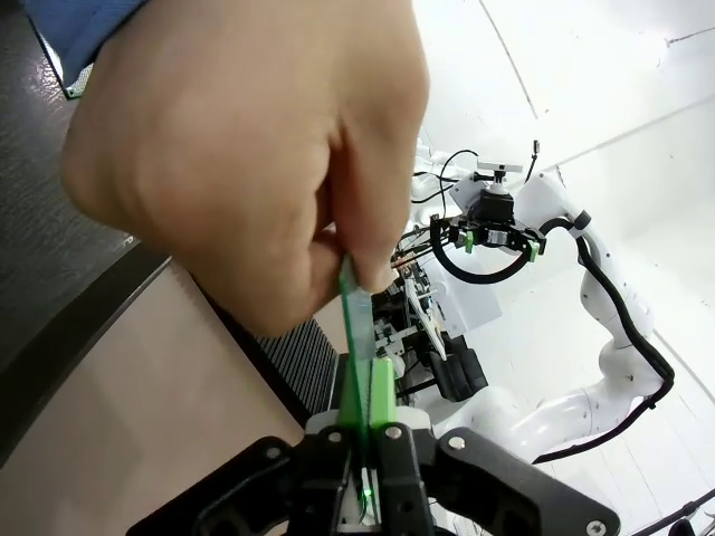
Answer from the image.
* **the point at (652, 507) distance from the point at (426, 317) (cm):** 219
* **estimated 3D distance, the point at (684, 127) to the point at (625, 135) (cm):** 95
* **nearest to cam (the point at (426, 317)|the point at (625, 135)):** point at (426, 317)
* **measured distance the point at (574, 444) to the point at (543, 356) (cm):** 299
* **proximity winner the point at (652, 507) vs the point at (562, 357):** point at (652, 507)
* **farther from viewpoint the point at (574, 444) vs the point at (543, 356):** point at (543, 356)
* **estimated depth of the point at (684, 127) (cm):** 346
